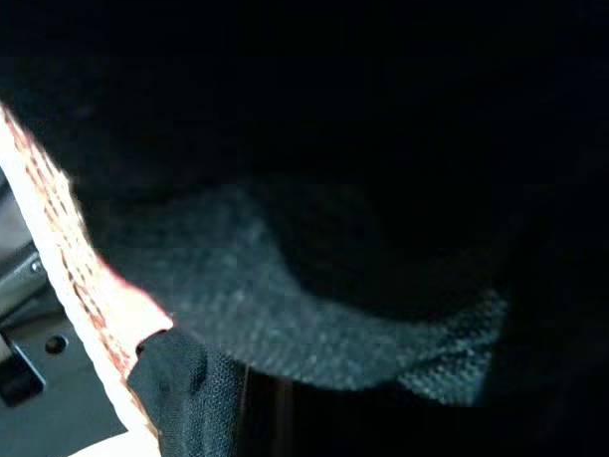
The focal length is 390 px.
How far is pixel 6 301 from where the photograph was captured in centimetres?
20.4

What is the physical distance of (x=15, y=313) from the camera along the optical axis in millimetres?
205

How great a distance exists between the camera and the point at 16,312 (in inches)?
8.09

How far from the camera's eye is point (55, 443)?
0.659 feet

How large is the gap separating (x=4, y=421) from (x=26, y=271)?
78 millimetres

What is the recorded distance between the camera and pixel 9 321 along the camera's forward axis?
0.203 meters

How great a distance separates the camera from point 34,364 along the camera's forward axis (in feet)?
0.662

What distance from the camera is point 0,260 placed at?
20.2 centimetres

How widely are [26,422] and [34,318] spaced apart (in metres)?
0.054

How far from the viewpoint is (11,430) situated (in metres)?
0.196

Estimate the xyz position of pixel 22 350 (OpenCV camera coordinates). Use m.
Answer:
(-0.150, 0.065, 0.201)

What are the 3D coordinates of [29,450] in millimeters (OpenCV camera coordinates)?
(-144, 116, 197)

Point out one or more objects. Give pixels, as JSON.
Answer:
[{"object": "basket", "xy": [72, 283]}]
